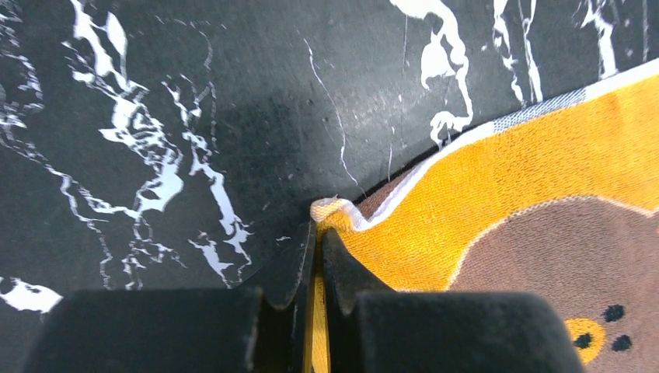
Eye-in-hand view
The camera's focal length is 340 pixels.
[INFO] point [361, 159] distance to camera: 0.155m.
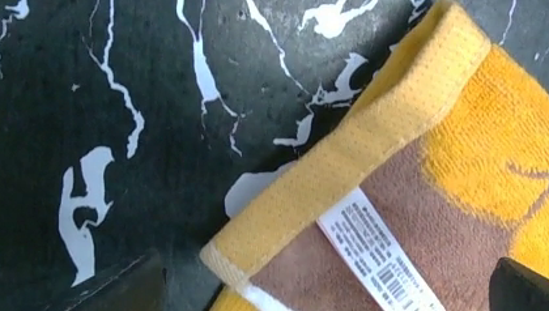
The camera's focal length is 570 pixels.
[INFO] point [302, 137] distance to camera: 0.170m.
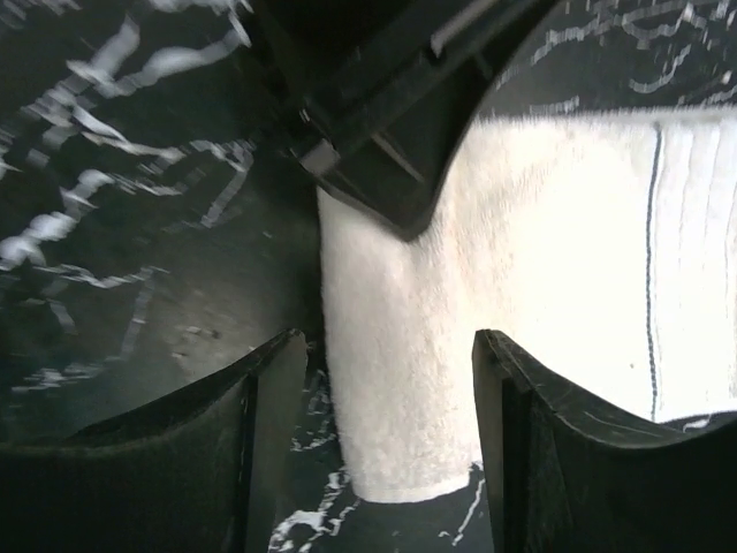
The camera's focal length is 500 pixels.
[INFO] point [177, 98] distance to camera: 0.223m.
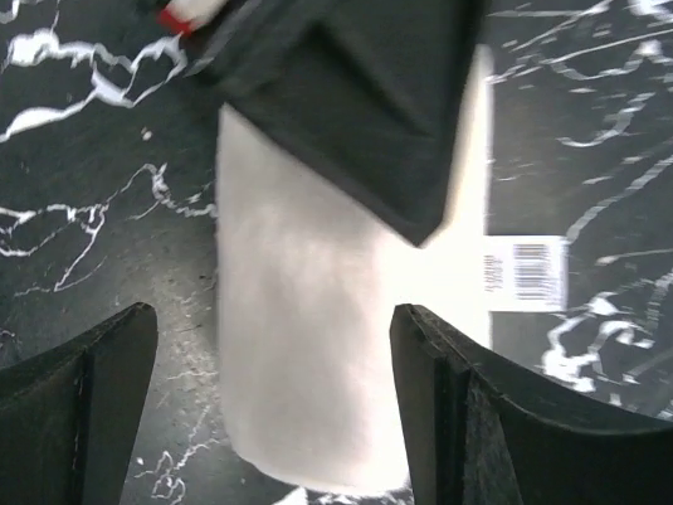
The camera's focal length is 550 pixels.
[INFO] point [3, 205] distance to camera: 0.216m.
